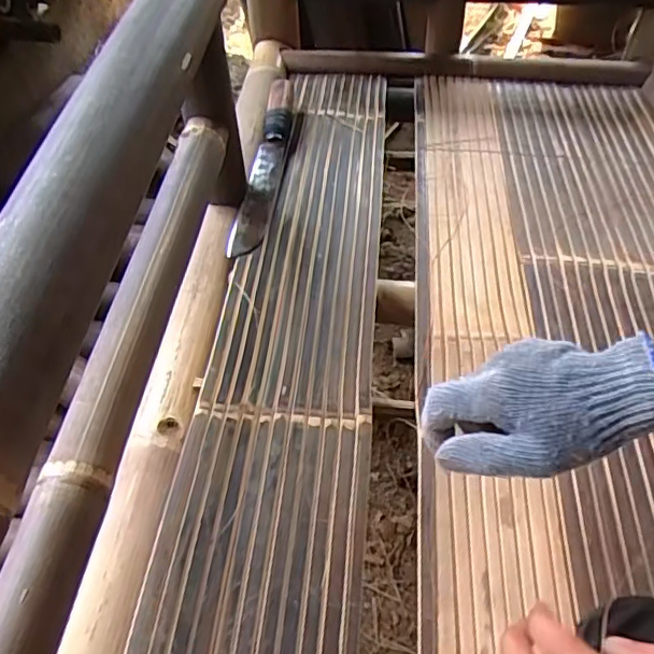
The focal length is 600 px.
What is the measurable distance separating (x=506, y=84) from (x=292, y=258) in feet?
1.69

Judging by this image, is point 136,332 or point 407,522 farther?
point 407,522

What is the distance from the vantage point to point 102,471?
409 mm

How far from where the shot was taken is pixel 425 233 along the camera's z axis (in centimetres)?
71.7

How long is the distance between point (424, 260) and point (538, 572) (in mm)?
343

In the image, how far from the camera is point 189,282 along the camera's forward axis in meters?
0.66

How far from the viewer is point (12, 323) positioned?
11.57 inches

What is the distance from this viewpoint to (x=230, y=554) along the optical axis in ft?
1.55

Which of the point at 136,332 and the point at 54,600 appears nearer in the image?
the point at 54,600

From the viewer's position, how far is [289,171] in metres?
0.78

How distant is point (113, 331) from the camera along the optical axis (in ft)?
1.52

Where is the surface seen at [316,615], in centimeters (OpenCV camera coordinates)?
(-0.8, 21.4, 44.8)

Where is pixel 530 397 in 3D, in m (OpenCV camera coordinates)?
(0.125, 0.043, 0.370)

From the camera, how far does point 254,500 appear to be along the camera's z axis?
0.50m

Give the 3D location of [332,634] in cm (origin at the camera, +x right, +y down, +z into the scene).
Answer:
(0.4, 22.3, 43.9)

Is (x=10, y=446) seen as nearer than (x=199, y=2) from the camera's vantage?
Yes

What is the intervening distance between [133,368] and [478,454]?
25.4cm

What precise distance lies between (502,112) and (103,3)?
1140 mm

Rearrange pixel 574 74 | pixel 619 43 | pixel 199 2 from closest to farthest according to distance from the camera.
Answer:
pixel 199 2, pixel 574 74, pixel 619 43

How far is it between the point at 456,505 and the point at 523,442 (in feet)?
0.53

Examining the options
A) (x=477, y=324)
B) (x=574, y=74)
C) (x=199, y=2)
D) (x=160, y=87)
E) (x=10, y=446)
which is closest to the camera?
(x=10, y=446)

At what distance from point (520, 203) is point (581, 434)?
1.478 ft

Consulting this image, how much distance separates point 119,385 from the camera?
443 millimetres
